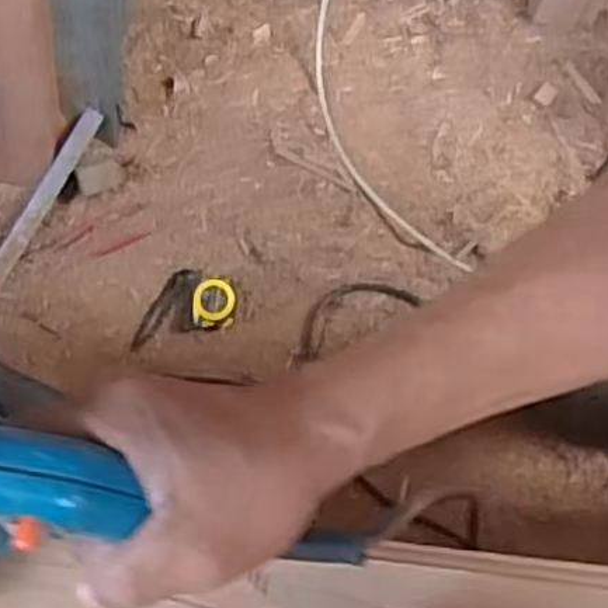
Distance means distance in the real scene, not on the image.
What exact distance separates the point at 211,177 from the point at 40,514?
36.17 inches

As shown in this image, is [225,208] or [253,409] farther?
[225,208]

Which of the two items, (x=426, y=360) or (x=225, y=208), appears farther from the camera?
(x=225, y=208)

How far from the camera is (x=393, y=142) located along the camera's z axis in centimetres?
126.5

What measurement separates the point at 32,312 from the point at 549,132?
2.492ft

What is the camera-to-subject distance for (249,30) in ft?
4.262

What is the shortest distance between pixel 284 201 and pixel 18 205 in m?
0.355

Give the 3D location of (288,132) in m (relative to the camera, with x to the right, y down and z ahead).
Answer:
(-0.023, -0.245, 1.248)

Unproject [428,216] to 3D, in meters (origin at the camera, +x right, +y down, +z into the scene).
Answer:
(0.168, -0.123, 1.226)

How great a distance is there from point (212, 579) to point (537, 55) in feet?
3.841

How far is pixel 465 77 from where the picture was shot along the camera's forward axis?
131.1cm

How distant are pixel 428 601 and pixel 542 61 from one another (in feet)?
3.479

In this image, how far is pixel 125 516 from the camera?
1.116 ft

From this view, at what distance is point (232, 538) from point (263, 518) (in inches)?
0.53

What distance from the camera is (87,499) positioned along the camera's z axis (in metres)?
0.329

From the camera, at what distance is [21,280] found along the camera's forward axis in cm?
115.0

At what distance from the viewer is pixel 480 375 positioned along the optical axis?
359mm

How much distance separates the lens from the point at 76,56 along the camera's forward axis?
1.097 m

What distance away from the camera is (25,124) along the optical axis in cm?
112.9

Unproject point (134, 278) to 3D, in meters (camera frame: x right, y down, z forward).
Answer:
(-0.226, -0.037, 1.181)
